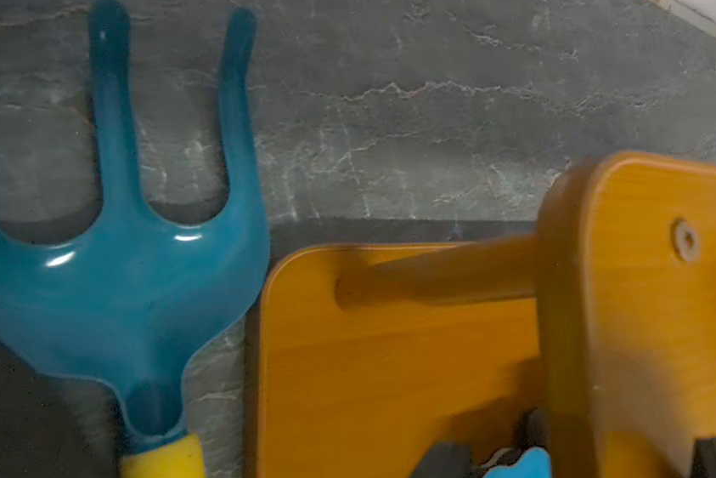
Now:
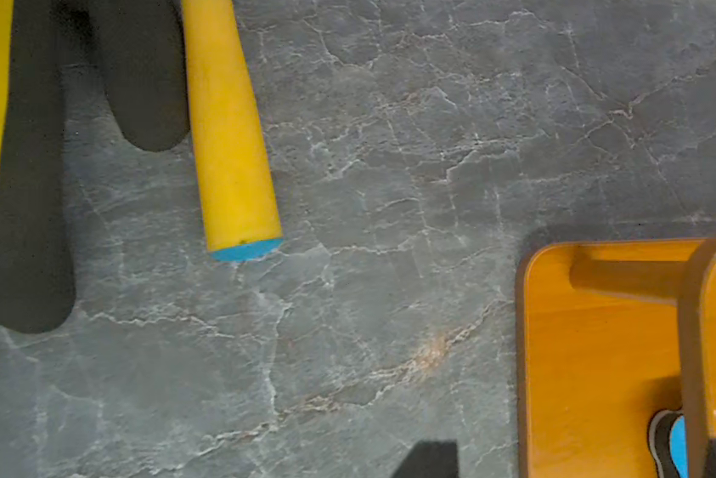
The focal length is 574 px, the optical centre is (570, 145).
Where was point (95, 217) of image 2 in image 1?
out of view
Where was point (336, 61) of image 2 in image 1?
out of view
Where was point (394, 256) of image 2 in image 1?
out of view
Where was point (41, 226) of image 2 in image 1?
out of view
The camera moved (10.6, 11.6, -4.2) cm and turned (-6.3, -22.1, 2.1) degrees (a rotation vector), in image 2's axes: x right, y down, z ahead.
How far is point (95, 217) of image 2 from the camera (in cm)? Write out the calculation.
Same point in image 1: out of view, so can't triangulate
Estimated depth ≈ 20.9 cm
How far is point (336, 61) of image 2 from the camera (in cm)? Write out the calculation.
Same point in image 1: out of view, so can't triangulate
Estimated depth ≈ 25.3 cm
